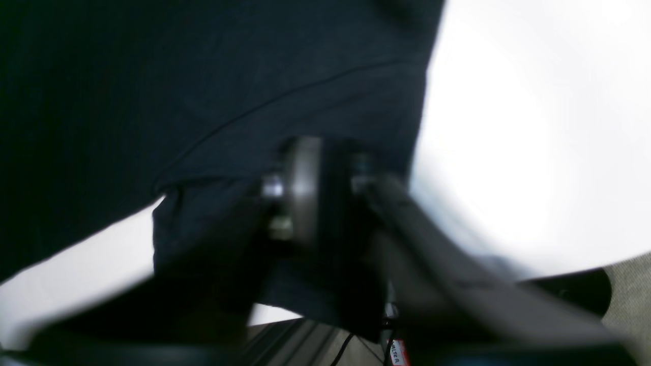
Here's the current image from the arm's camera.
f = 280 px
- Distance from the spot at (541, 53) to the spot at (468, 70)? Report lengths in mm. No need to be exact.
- roughly 34 mm
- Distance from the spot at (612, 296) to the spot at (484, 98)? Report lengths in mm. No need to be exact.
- roughly 909 mm
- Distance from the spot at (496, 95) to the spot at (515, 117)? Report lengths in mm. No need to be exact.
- roughly 15 mm
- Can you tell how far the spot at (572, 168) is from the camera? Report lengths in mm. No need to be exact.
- roughly 138 mm
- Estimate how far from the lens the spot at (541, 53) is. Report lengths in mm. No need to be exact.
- roughly 140 mm
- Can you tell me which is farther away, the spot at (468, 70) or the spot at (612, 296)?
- the spot at (612, 296)
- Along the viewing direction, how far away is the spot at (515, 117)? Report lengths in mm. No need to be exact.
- roughly 145 mm
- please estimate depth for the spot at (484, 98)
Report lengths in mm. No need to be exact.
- roughly 149 mm
